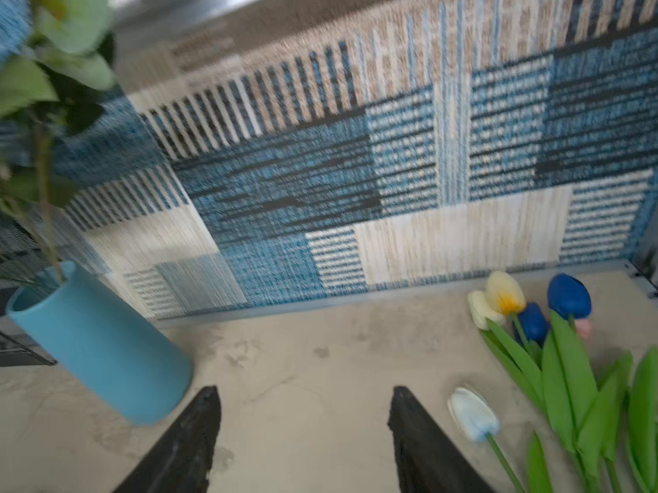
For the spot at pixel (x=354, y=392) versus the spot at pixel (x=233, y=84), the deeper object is the spot at pixel (x=354, y=392).
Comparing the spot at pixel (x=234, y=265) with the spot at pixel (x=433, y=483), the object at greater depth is the spot at pixel (x=234, y=265).
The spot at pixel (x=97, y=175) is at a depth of 38.0 centimetres.
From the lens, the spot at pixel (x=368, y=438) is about 32.3 centimetres away.
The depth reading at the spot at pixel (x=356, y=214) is 40.5 centimetres.
